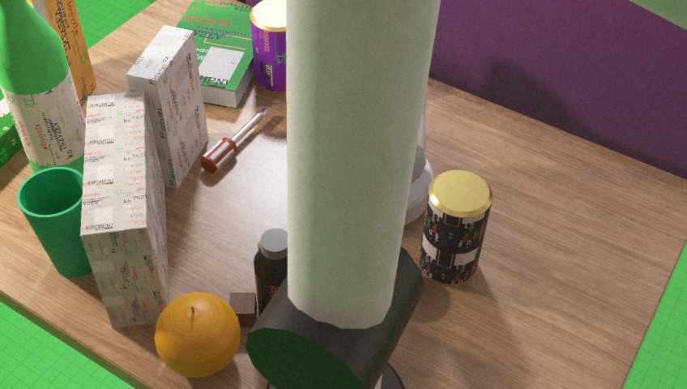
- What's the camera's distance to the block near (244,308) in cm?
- It's roughly 83.5 centimetres from the lens.
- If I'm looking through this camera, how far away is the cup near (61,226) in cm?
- Maybe 81.5 centimetres.
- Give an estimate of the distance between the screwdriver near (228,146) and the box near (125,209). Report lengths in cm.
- 26.6 centimetres
